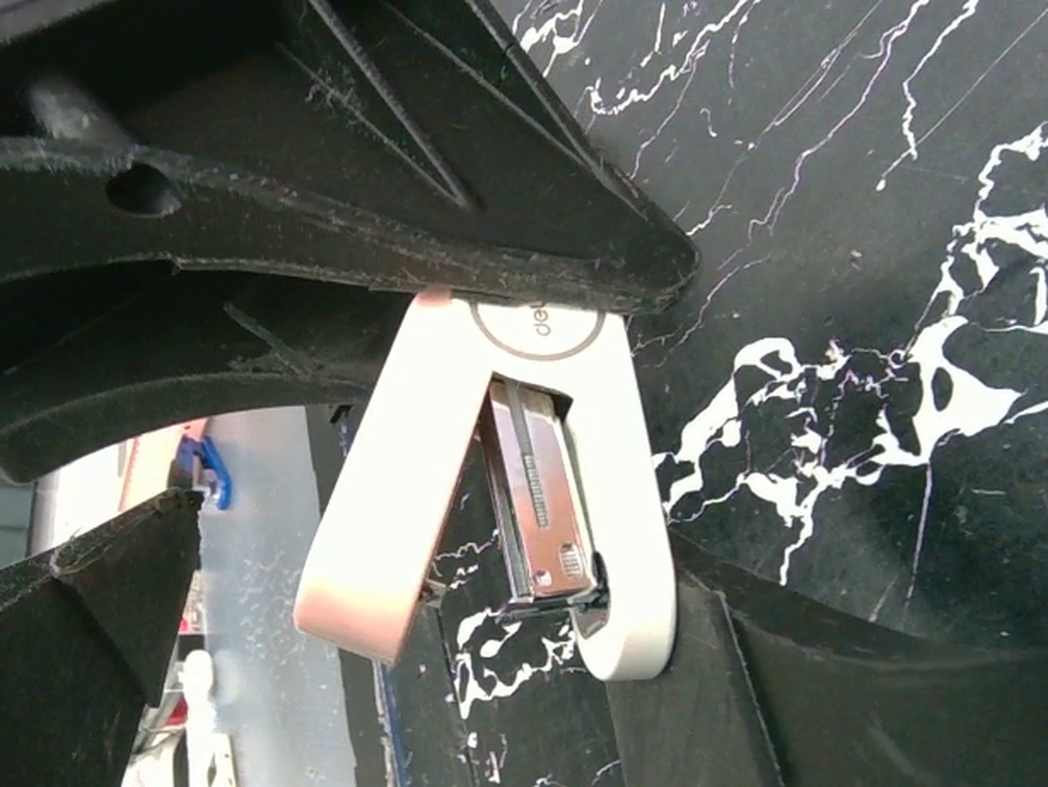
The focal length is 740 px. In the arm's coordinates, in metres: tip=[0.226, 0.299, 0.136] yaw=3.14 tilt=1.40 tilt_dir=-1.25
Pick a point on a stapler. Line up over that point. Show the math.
Stapler: at (383, 514)
Where the gripper would land: (777, 544)
Offset right in the picture ~ 0.042 m, ignoring height (the point only appears left of the landing spot because of the viewpoint)
Offset up in the picture ~ -0.012 m, ignoring height (the point only appears above the landing spot because of the viewpoint)
Picture right, in the arm's axes = (cos(yaw), sin(yaw)) = (cos(3.14), sin(3.14)) = (-1.000, 0.002)
Picture up, in the arm's axes = (-sin(yaw), cos(yaw)) = (-0.002, -1.000)
Move = offset right * picture right + offset up * picture up = 0.042 * (-1.000, 0.002) + (-0.012) * (-0.002, -1.000) = (-0.042, 0.012) m
New position = tip + move = (0.226, 0.299) + (-0.042, 0.012) = (0.184, 0.311) m
Distance to move = sqrt((-0.042)**2 + 0.012**2) = 0.044 m
Lined up before moving (within 0.02 m)? 0.044 >= 0.02, so no
